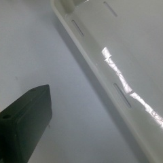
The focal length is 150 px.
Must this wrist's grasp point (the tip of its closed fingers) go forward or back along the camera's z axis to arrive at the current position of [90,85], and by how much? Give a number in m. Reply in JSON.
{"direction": "forward", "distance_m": 0.075}

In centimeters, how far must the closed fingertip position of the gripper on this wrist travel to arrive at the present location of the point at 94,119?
7.2

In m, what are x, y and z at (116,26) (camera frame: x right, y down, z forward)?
(0.048, -0.076, 0.199)

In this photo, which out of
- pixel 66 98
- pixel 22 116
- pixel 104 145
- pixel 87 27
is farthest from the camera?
pixel 87 27

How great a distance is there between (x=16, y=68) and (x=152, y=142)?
200 mm

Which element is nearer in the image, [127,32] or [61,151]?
[61,151]

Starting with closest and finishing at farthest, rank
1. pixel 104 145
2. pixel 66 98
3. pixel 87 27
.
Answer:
pixel 104 145 < pixel 66 98 < pixel 87 27

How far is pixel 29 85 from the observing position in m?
0.208

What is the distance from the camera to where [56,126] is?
0.595ft

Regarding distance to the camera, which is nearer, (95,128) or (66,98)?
(95,128)

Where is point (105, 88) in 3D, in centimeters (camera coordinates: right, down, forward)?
(3.0, 0.9, 17.7)

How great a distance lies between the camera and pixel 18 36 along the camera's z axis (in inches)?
9.39

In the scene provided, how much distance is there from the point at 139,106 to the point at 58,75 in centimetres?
11.0

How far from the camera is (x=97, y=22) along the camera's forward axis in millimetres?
208

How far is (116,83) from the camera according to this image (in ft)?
0.580

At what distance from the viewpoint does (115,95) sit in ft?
0.566

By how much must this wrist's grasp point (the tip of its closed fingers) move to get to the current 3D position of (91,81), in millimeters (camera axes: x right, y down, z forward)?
(-13, -7, 76)

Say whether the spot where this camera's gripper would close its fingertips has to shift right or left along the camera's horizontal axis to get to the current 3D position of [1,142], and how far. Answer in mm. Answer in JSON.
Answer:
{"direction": "left", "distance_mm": 57}

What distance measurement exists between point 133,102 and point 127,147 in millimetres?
50

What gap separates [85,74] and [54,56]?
0.053 meters

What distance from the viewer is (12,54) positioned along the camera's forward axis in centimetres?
23.1

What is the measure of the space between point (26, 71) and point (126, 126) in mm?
151

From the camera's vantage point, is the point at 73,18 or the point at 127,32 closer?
the point at 127,32

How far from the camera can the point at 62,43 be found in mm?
214

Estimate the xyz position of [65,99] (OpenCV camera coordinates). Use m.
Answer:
(-0.019, 0.022, 0.188)

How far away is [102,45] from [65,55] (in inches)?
2.03

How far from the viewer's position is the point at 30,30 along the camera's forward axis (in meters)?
0.236
